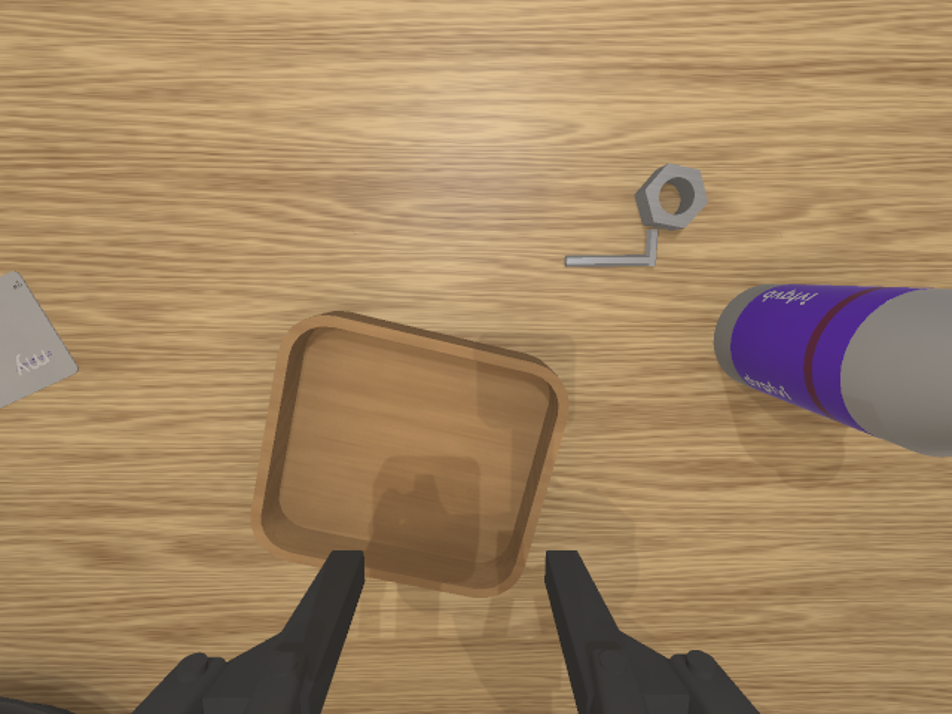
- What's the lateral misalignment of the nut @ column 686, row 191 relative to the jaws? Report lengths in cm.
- right 10.5cm
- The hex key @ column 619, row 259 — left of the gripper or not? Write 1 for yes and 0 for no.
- 0
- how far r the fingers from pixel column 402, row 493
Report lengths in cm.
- around 12.9cm
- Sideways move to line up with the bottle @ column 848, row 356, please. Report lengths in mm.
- right 129mm
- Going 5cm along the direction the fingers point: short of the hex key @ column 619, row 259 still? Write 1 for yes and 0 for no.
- 1
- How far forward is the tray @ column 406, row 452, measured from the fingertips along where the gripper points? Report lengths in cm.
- around 11.9cm
